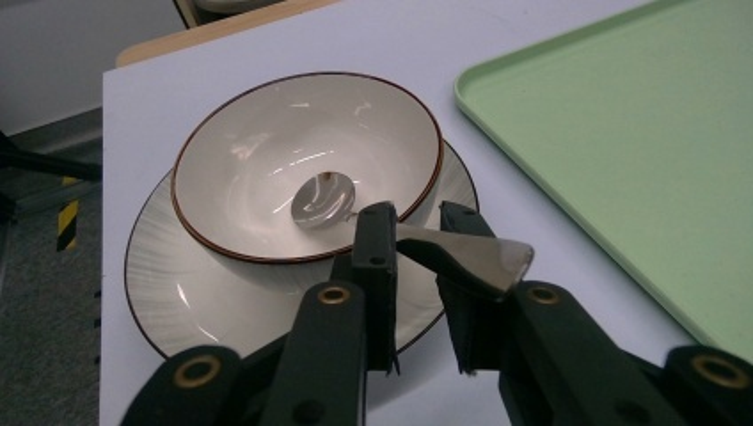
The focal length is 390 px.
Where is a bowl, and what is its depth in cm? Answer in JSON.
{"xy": [322, 121], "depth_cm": 20.7}
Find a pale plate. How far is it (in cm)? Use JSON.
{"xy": [203, 304], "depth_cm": 18.8}
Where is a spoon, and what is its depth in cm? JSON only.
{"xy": [491, 261], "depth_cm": 8.0}
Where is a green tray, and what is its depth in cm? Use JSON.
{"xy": [613, 107], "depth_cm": 26.8}
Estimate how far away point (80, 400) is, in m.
0.80
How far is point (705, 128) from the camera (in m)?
0.25
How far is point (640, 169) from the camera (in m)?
0.23
